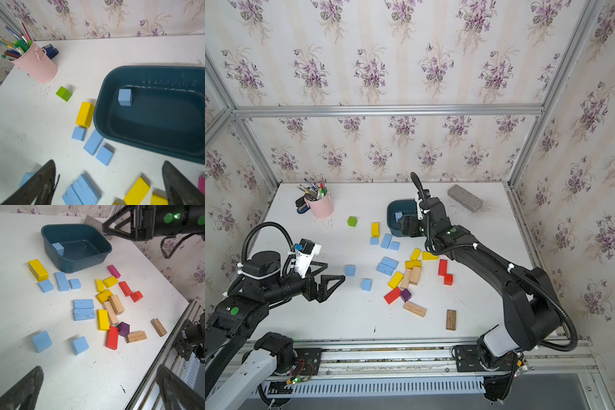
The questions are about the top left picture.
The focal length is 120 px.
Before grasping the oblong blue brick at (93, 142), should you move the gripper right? No
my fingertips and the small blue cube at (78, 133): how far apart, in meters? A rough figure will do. I estimate 0.22 meters.
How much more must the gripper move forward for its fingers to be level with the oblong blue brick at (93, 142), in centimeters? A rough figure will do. Approx. 15 centimeters.
